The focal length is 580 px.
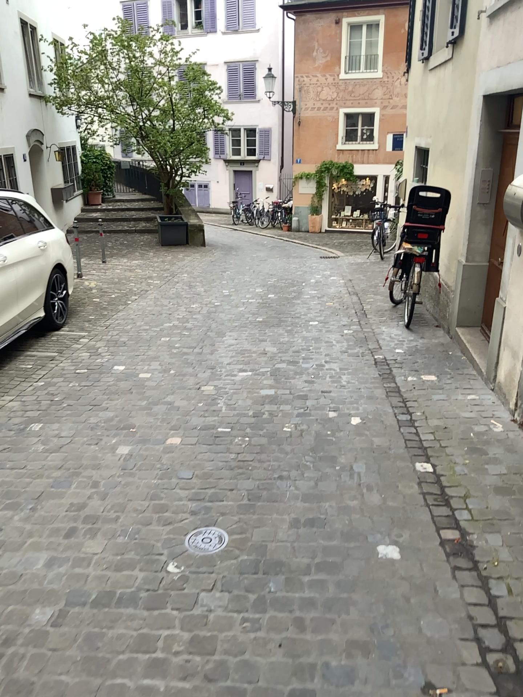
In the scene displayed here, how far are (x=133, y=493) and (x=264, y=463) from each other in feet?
2.35

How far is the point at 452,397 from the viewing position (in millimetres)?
3971

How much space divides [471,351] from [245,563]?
317cm

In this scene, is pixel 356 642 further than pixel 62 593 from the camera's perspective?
No

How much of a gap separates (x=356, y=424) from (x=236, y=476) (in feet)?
3.09

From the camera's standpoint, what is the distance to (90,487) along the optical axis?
2945 mm

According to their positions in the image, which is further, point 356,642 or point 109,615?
point 109,615

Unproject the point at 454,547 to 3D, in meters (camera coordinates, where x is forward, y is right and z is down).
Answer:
(2.41, 0.81, 0.86)

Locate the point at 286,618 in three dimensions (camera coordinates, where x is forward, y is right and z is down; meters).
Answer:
(2.04, 0.09, 0.98)

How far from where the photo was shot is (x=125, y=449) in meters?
3.36

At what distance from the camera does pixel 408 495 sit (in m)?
2.80

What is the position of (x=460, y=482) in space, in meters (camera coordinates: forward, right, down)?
(2.92, 1.01, 0.71)

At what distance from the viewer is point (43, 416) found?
3.87m

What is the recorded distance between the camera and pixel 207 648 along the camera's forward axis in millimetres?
1914

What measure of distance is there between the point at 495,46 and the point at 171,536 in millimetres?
4123

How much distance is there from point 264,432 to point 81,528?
127 centimetres

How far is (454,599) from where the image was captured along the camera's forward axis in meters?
2.10

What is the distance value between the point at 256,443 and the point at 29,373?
2292 millimetres

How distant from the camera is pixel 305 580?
2.23 m

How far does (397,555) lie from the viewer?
7.73ft
